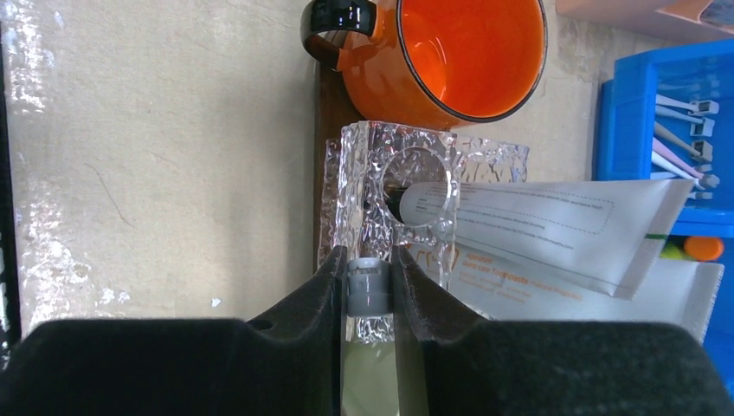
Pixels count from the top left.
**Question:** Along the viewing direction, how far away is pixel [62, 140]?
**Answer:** ~202 mm

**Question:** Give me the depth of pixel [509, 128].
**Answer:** ~339 mm

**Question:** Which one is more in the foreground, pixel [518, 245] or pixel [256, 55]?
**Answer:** pixel [518, 245]

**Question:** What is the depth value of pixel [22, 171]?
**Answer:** ~195 mm

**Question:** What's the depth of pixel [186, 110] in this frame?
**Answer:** ~227 mm

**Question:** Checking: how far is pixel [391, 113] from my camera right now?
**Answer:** ~201 mm

